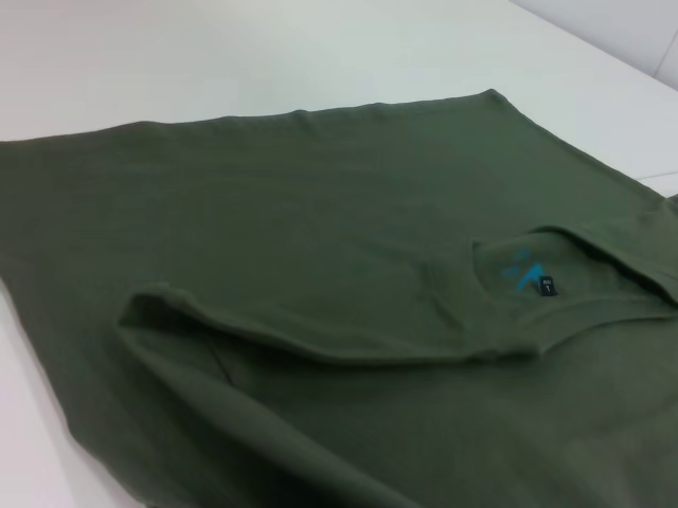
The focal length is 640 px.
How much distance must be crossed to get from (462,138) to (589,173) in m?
0.118

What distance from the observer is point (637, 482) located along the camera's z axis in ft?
0.990

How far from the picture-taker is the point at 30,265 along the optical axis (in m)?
0.328

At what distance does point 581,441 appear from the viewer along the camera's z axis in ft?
1.030

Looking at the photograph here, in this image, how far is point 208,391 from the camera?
0.283 metres

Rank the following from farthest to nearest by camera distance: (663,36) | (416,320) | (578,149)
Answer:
1. (663,36)
2. (578,149)
3. (416,320)

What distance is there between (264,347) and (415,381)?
77mm

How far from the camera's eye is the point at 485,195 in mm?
504

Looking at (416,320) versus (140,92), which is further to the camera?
(140,92)

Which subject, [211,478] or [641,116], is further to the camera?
[641,116]

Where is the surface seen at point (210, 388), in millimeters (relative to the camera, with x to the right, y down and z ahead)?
(-53, 58, 284)

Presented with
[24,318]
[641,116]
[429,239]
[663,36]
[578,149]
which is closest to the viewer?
[24,318]

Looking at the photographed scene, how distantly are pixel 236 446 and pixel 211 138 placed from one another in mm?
275

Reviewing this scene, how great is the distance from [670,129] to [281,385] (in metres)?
0.628

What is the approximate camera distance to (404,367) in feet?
1.067

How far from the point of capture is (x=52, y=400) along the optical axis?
0.878 ft

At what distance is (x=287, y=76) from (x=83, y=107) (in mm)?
204

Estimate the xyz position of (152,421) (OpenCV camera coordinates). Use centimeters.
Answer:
(-7.4, 6.8, 26.9)

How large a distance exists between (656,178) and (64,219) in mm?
518

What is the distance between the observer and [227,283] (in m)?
0.351

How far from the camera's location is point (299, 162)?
479 millimetres

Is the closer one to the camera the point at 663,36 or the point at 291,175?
the point at 291,175

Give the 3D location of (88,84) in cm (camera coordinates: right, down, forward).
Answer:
(-18.7, -13.4, 50.2)
